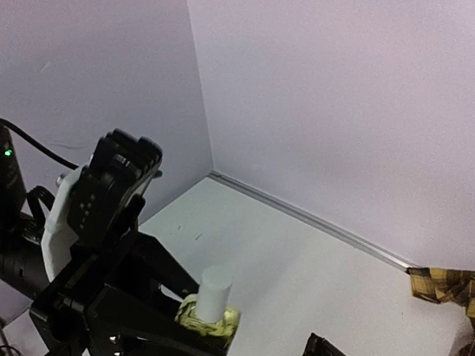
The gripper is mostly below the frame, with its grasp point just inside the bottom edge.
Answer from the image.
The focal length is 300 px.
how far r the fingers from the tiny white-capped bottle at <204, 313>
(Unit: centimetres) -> 5.1
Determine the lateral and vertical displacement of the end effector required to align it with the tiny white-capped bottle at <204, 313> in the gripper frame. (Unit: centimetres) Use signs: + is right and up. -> 0.3, -2.5
